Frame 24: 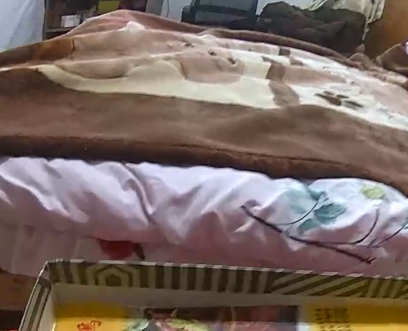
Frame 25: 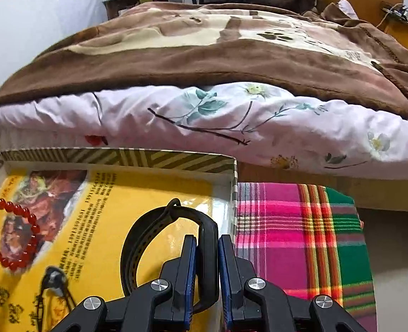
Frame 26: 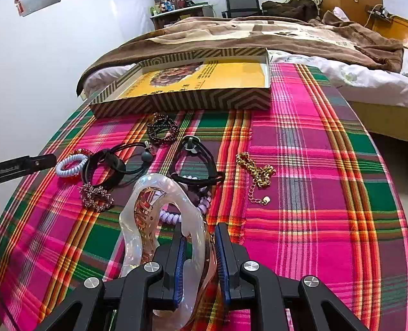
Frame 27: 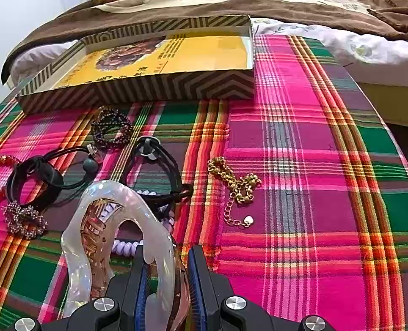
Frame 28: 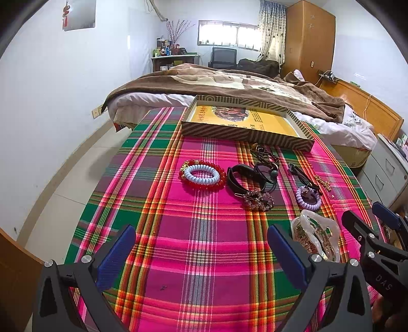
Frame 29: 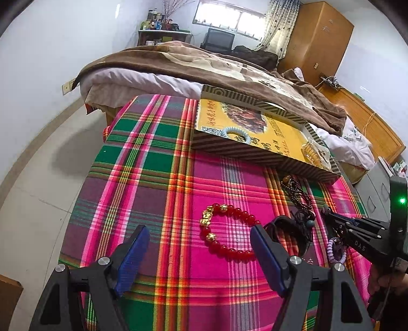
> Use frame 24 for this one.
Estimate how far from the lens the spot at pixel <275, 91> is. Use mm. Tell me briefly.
About 862 millimeters from the camera.
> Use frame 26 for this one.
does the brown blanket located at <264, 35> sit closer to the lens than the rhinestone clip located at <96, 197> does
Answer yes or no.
no
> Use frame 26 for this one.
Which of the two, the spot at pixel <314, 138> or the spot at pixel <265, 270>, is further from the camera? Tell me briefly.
The more distant is the spot at pixel <314, 138>.
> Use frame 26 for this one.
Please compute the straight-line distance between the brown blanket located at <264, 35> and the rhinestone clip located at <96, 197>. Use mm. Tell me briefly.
999 millimeters or so.
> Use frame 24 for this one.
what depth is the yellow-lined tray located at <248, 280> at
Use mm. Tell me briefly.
I'd say 216 millimeters.
